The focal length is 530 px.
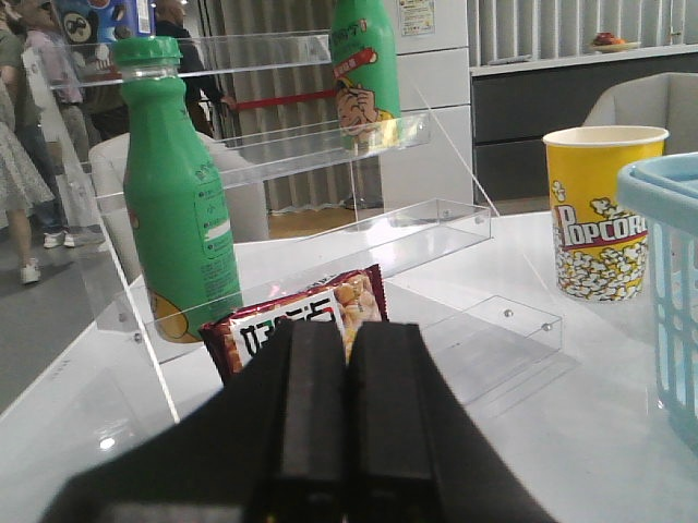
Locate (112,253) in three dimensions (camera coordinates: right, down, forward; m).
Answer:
(-0.161, 0.011, 0.367)

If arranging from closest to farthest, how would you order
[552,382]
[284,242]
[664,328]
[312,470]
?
[312,470]
[664,328]
[552,382]
[284,242]

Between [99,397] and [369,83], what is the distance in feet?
1.29

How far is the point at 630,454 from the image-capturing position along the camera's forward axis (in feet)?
1.20

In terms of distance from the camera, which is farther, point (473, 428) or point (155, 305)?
point (155, 305)

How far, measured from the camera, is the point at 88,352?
23.66 inches

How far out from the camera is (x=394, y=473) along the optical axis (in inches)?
2.70

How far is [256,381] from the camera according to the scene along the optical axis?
0.09 metres

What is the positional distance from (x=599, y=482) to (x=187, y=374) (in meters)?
0.37

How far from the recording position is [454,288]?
66.0cm

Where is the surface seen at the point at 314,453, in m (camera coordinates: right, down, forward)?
(-0.005, 0.030, 0.074)

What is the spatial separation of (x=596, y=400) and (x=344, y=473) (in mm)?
416

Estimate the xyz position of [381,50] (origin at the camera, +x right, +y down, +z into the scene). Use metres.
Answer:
(0.030, -0.178, 0.512)

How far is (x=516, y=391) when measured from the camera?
1.471ft

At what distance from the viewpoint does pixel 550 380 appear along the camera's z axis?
45.8 centimetres

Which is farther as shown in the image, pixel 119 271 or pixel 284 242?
pixel 284 242

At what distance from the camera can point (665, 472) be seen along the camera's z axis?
34.8 cm

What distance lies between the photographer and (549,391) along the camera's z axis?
443 millimetres

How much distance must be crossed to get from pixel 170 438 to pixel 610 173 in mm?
539

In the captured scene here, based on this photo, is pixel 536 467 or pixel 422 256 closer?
pixel 536 467

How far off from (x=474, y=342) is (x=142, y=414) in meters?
0.32

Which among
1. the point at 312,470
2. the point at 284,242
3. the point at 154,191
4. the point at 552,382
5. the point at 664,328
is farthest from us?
the point at 284,242

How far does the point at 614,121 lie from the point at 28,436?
1.61 m
